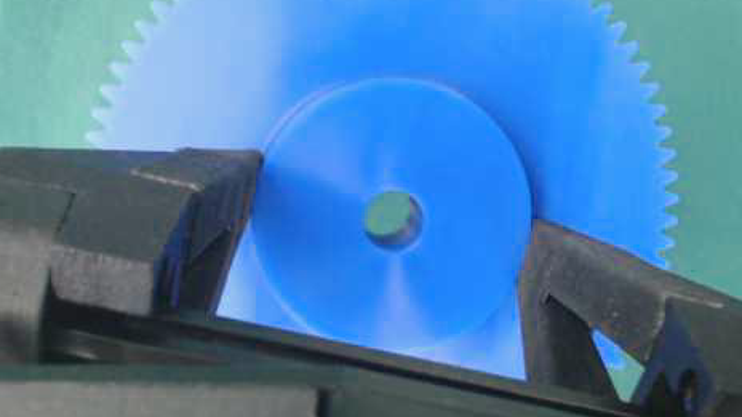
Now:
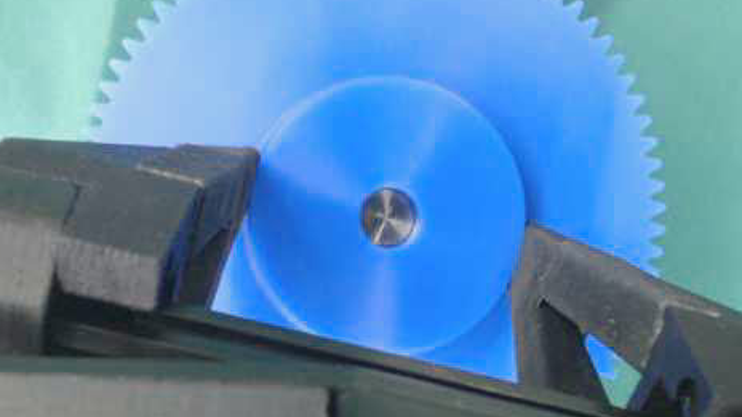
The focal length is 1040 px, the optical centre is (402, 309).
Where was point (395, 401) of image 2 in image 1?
moved
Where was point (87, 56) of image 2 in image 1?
out of view
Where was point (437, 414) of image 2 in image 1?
moved
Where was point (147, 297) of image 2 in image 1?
moved
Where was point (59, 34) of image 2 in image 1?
out of view
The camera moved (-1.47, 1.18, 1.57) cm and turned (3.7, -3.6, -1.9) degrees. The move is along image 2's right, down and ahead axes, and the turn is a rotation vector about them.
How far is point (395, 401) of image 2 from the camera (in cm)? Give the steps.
In image 1: it moved, so can't triangulate
Depth by eye ≈ 10.0 cm
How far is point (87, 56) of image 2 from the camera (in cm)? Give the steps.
In image 1: out of view, so can't triangulate
Depth by eye ≈ 26.8 cm
